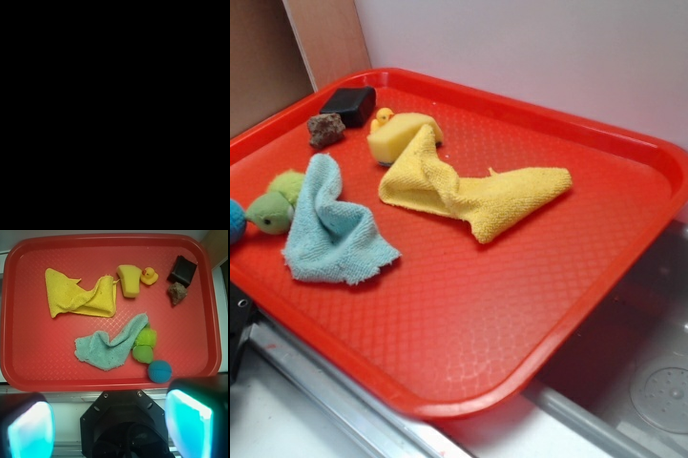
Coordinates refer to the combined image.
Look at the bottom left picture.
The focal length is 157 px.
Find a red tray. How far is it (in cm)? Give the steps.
Position in the image: (27, 367)
Edge pixels: (1, 314), (216, 310)
Span in pixels = √((216 − 1)² + (314 − 310)²) = 215 px
Actual span ≈ 40.0 cm
Distance = focal length × actual span / span in pixels = 157 × 40.0 / 215 = 29.2 cm
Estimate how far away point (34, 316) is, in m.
0.289
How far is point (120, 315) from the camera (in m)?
0.295
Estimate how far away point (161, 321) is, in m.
0.296
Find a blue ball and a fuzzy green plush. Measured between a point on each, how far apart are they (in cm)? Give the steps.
Blue ball: pixel (160, 371), depth ≈ 26.0 cm
Fuzzy green plush: pixel (144, 348), depth ≈ 26.2 cm
Gap in the image plane ≈ 4.7 cm
Depth gap = 26.2 − 26.0 = 0.2 cm
Total distance = √(gap in the image plane² + depth gap²) = √(4.7² + 0.2²) = 4.7 cm
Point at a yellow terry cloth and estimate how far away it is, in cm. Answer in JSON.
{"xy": [77, 296], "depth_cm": 26.7}
